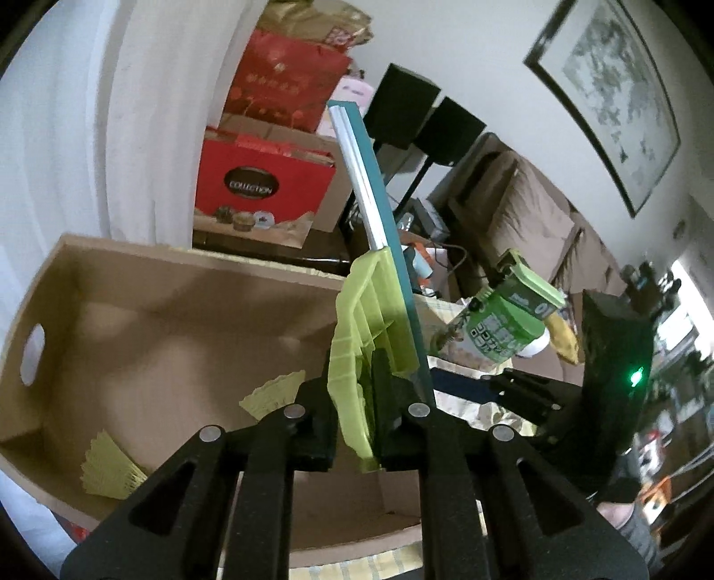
The open box at column 147, row 312 lies at roughly two hundred thirty-nine millimetres from the camera.
The surface at column 486, row 265 lies at roughly seven hundred seventy-four millimetres from the camera.
The surface at column 326, row 507 lies at roughly one hundred ninety-three millimetres from the camera.
